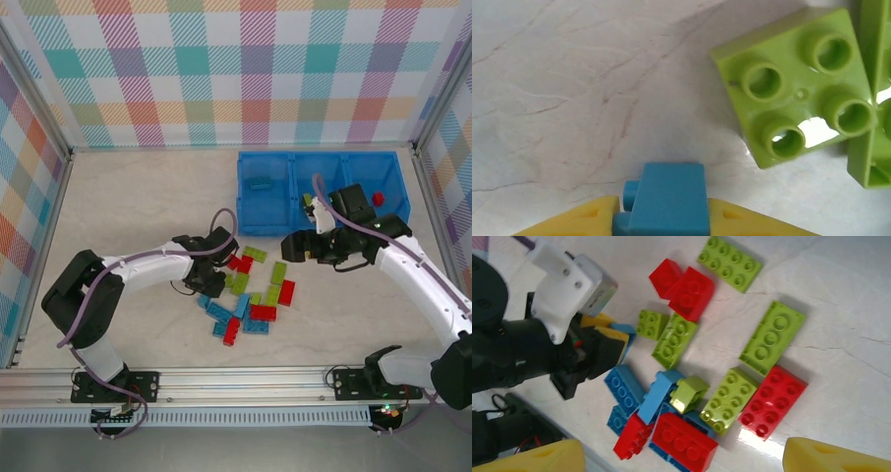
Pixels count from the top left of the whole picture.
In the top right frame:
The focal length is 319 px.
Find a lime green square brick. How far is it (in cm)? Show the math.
Location: (794, 94)
Opposite edges: (735, 110), (860, 60)
Size in the image = √((860 − 735)² + (110 − 60)²) = 135 px
Real size ≈ 3.2 cm
Depth = focal length × real size ÷ size in the image = 319 × 3.2 ÷ 135 = 7.6 cm
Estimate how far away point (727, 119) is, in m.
0.10
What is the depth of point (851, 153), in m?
0.09
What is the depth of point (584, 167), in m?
0.10
